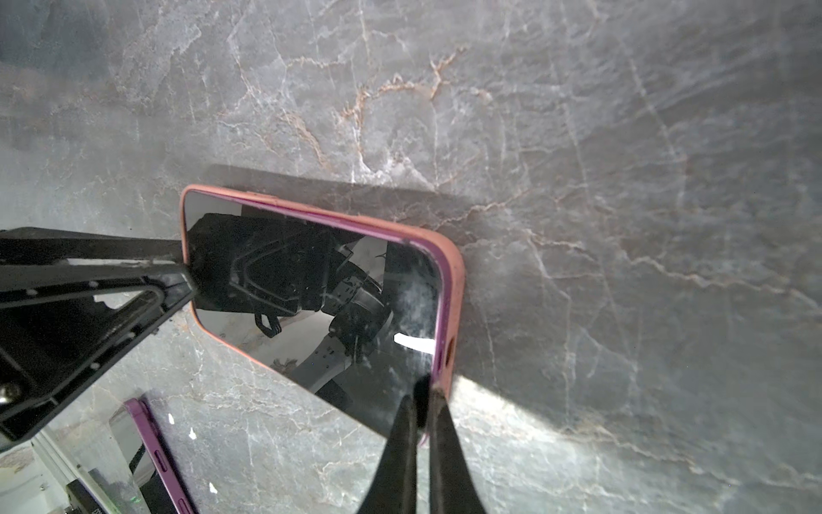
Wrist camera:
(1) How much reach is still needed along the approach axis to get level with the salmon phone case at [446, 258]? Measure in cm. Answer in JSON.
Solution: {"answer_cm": 2}
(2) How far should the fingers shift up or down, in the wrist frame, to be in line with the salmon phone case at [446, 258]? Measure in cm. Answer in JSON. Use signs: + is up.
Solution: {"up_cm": 4}
